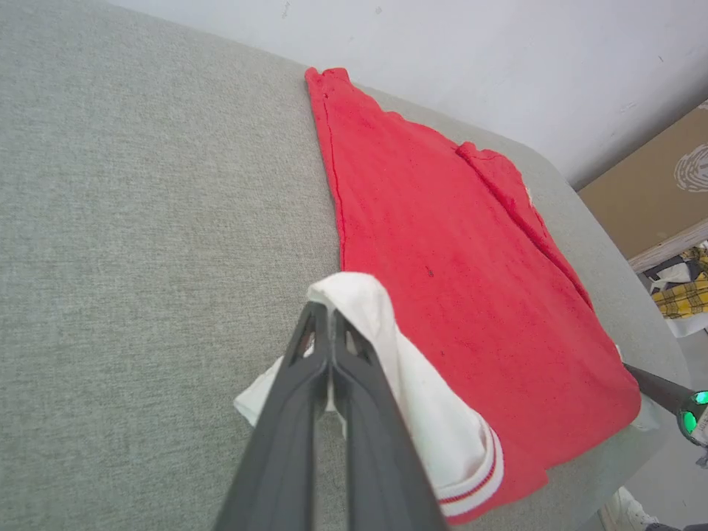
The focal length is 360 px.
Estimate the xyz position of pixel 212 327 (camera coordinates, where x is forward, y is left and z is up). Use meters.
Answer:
(0.175, 0.068, -0.030)

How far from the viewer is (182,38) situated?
0.300 meters

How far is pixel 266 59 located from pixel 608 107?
856 millimetres

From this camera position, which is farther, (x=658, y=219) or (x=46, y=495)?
(x=658, y=219)

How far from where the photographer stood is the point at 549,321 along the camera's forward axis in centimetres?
31.3

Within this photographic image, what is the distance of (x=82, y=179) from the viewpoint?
177mm

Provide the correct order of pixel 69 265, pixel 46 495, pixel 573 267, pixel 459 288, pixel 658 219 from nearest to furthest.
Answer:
pixel 46 495
pixel 69 265
pixel 459 288
pixel 573 267
pixel 658 219

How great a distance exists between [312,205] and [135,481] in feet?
0.578

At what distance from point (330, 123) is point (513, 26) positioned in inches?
18.72

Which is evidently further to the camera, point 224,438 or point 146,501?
point 224,438

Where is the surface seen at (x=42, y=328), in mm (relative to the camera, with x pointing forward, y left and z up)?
(139, 124, -25)

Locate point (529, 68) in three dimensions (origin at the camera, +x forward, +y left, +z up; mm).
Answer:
(675, -328, 368)

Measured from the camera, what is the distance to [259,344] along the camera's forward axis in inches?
7.23

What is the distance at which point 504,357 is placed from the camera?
0.870 ft

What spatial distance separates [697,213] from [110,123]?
112.6 centimetres

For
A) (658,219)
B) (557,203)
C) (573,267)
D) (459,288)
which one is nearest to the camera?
(459,288)

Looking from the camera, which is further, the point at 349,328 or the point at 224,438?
the point at 224,438

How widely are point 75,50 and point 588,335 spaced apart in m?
0.461

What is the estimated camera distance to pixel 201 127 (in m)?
0.240

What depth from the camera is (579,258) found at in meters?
0.462

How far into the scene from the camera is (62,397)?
0.134 metres

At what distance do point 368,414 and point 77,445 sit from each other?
0.426 ft

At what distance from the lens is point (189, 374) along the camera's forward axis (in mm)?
161
